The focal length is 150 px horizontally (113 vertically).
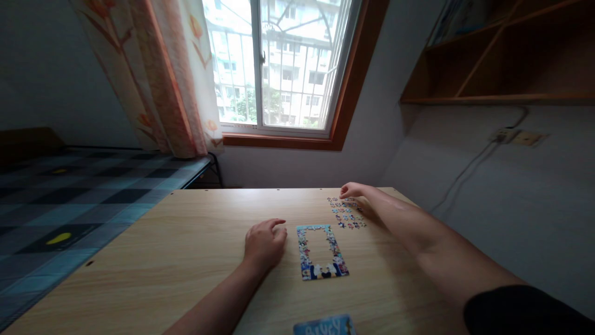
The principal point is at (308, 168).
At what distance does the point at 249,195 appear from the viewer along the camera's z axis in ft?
1.802

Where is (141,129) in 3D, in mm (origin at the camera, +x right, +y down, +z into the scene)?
(-974, -299, 866)

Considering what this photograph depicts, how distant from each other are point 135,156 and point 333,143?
4.288 ft

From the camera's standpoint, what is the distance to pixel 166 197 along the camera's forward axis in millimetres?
483

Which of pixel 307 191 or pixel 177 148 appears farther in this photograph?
pixel 177 148

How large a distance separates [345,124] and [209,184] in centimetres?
125.3

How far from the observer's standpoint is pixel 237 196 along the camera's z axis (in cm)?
52.9

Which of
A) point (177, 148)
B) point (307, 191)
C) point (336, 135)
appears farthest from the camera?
point (336, 135)

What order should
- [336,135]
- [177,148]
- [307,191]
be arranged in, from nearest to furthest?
[307,191], [177,148], [336,135]

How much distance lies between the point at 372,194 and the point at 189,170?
996mm

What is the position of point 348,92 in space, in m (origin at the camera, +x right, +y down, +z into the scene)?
(0.271, -0.675, 0.994)

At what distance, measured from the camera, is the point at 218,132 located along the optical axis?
1.040m

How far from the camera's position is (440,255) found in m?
0.202

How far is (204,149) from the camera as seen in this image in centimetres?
96.3

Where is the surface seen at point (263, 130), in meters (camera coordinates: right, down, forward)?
(-0.358, -0.396, 1.191)

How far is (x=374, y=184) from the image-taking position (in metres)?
1.359

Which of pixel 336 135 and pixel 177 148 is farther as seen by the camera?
pixel 336 135

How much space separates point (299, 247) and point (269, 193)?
0.898ft

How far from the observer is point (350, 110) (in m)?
1.080

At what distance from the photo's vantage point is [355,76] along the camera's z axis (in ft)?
3.115

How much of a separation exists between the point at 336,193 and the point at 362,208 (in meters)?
0.122

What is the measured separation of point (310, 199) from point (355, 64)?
109.9cm
